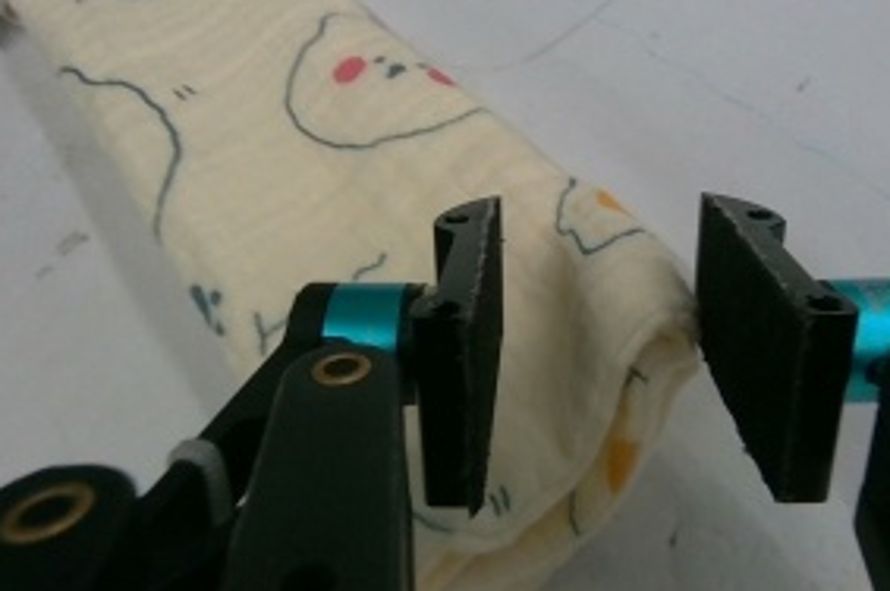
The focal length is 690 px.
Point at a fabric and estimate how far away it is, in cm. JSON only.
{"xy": [297, 143], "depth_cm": 13.6}
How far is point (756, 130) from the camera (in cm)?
14.9
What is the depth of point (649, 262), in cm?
9.4
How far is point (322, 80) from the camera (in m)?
0.148
